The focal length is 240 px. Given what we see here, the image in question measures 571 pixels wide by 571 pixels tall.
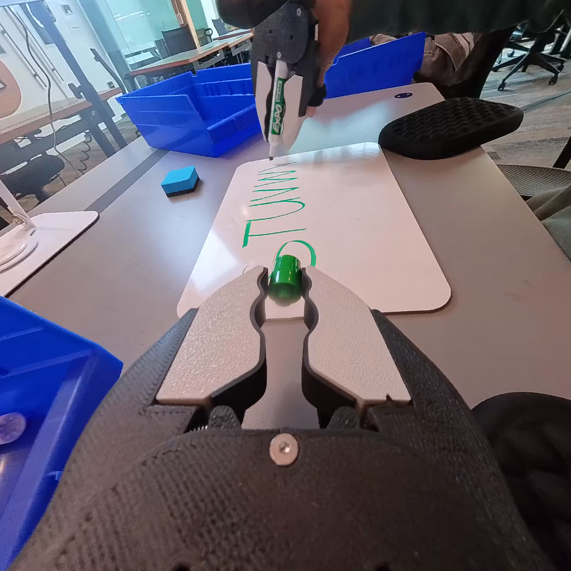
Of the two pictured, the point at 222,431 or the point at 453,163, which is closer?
the point at 222,431

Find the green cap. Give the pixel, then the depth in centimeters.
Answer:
(285,278), 12.4 centimeters

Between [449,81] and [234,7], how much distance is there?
2.897 ft

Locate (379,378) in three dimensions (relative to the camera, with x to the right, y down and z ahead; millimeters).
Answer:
(27, 27, 69)

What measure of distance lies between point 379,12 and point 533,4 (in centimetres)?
16.0

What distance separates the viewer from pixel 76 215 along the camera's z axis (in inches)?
15.56

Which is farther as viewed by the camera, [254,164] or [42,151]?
[42,151]

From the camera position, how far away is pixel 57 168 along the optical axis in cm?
184.5

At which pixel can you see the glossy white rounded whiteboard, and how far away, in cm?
(355, 235), 24.4 cm

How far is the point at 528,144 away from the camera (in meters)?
1.616

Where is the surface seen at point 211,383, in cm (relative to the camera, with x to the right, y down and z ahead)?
(-2.1, 2.7, 6.7)

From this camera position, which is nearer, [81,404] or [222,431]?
[222,431]

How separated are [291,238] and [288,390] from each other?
156 mm

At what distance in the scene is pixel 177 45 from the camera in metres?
3.839

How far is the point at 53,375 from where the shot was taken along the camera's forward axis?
0.149 m

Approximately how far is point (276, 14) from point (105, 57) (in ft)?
20.312

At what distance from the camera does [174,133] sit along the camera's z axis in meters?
0.486

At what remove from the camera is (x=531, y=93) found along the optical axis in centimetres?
215.8

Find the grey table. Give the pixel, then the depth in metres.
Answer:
(123, 278), 0.269 metres

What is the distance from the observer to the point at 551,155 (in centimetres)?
148.4
